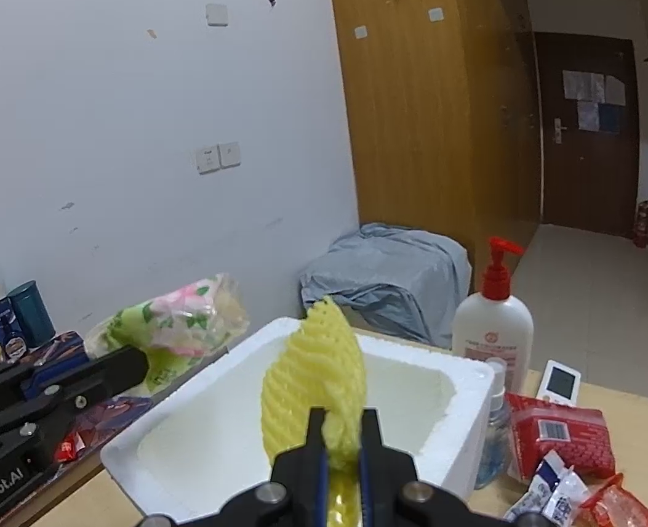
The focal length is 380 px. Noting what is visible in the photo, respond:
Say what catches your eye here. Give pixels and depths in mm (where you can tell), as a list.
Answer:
- foam box (242,395): 251 mm
- yellow foam net (319,361)

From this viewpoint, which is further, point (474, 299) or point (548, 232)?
point (548, 232)

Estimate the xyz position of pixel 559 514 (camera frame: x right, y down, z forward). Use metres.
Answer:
(0.191, 0.194, 0.208)

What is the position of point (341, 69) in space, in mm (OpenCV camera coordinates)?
(70, -930, 1628)

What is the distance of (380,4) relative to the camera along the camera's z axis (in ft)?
4.537

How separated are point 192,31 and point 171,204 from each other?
0.596 meters

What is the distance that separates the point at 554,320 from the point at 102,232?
213.6 cm

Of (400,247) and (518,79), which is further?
(518,79)

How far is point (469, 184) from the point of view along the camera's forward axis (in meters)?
1.472

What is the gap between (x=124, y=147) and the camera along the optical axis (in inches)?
36.89

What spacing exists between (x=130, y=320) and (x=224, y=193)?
3.757ft

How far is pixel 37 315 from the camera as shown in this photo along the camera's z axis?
28.09 inches

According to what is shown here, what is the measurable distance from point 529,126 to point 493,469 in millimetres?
3073

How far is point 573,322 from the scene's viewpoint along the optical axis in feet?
5.793

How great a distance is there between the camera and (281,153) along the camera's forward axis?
1.420 metres

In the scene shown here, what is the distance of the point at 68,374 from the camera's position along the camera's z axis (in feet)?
0.413

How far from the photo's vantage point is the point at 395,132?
159.5cm

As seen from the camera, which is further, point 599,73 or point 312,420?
point 599,73
